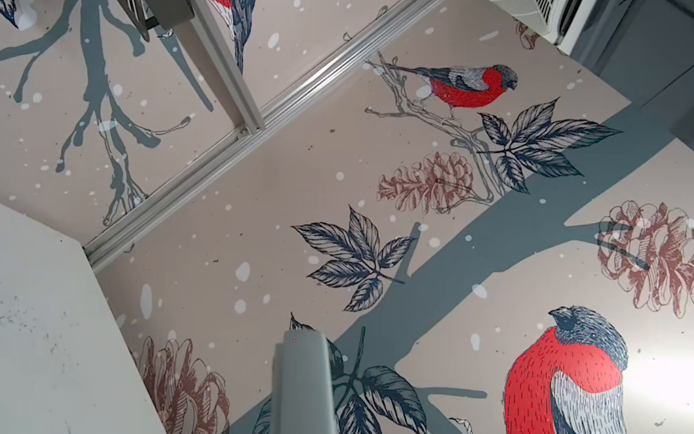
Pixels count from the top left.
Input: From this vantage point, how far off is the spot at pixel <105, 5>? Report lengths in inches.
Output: That's 22.5 inches.
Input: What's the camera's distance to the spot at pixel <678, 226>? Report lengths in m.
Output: About 0.738 meters.
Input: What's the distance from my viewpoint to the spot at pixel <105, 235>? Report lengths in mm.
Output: Approximately 850 millimeters.
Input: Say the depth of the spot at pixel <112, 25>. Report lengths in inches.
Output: About 23.5 inches from the camera.
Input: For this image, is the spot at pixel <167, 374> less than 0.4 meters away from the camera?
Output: no
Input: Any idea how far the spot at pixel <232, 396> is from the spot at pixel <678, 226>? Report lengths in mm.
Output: About 754 millimeters, straight-line.
